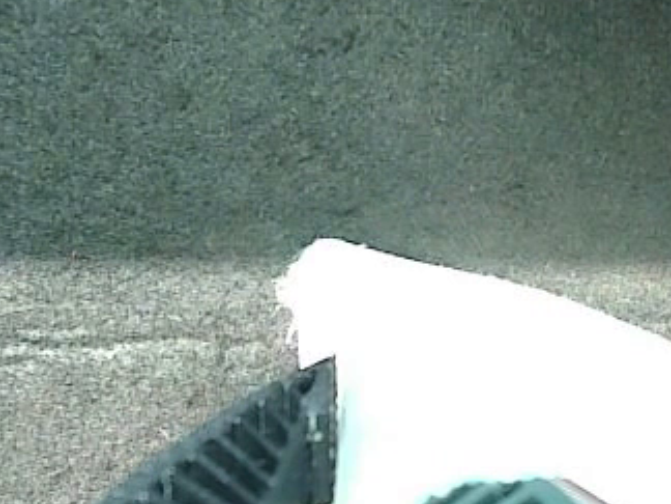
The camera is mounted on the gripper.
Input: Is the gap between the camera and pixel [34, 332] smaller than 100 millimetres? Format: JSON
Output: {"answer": false}
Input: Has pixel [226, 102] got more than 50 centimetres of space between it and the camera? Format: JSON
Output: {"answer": false}
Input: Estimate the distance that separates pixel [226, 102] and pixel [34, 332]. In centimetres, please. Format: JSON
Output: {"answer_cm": 7.1}
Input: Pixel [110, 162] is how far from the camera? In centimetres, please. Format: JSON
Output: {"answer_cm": 21.9}
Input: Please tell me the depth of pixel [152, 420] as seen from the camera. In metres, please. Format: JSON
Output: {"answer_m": 0.235}
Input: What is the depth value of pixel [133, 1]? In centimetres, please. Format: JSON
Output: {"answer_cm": 21.0}
